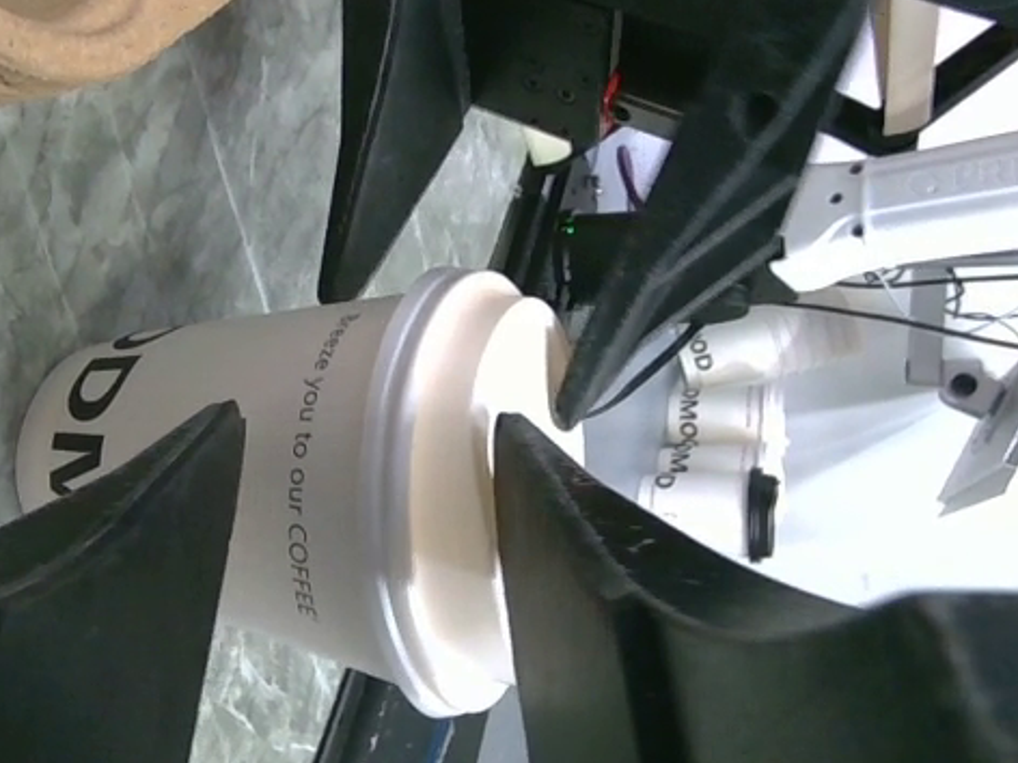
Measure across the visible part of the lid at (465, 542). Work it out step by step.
True span ≈ 8.3 cm
Opposite edges: (452, 713), (486, 273)
Span in the image = √((486 - 452)² + (713 - 273)²) = 441 px
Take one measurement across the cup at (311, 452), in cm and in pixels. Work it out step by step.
True span ≈ 7.2 cm
Opposite edges: (236, 625), (379, 298)
Span in the image = √((379 - 236)² + (625 - 298)²) = 357 px
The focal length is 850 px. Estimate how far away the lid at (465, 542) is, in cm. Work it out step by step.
Distance from the camera = focal length × true span / span in the image = 850 × 8.3 / 441 = 16.0 cm
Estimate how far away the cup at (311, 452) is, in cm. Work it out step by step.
Distance from the camera = focal length × true span / span in the image = 850 × 7.2 / 357 = 17.1 cm
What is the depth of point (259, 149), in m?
0.291
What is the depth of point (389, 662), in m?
0.145
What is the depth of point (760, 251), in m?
0.206
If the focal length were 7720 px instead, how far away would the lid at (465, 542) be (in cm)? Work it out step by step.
Distance from the camera = focal length × true span / span in the image = 7720 × 8.3 / 441 = 145.3 cm
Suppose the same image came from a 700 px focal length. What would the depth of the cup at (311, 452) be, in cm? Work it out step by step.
Distance from the camera = focal length × true span / span in the image = 700 × 7.2 / 357 = 14.1 cm
